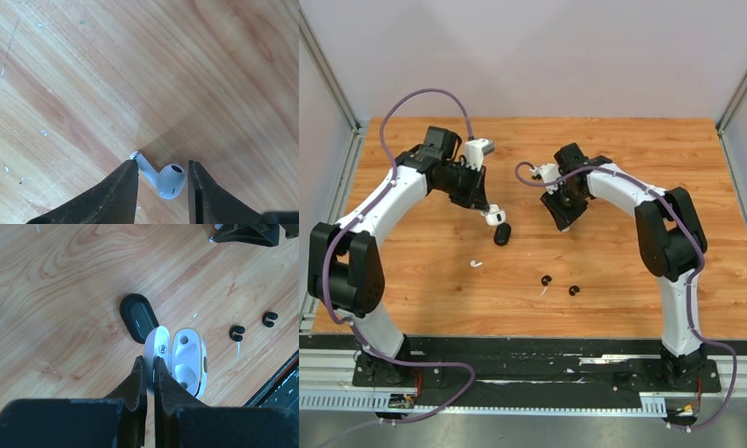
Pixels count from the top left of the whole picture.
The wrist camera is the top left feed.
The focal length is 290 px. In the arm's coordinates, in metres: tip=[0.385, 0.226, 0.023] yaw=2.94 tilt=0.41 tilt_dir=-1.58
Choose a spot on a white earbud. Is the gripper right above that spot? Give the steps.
White earbud: pixel (166, 179)
Where the gripper would land: (162, 160)
Offset right in the image ≈ 0.003 m
Offset up in the image ≈ -0.008 m
Image right, in the arm's axes = (cos(yaw), sin(yaw)) = (cos(2.94), sin(2.94)) = (-0.980, 0.200)
Image up, in the arm's axes = (-sin(yaw), cos(yaw)) = (-0.200, -0.980)
Move = offset right × image right + offset up × image up = 0.003 × (-0.980, 0.200) + (-0.008) × (-0.200, -0.980) = (-0.001, 0.008) m
Goal = tip + move = (0.385, 0.226) + (-0.001, 0.008) = (0.384, 0.234) m
Distance to move = √((-0.001)² + 0.008²) = 0.008 m
Lined up (within 0.02 m)? 0.008 < 0.02, so yes
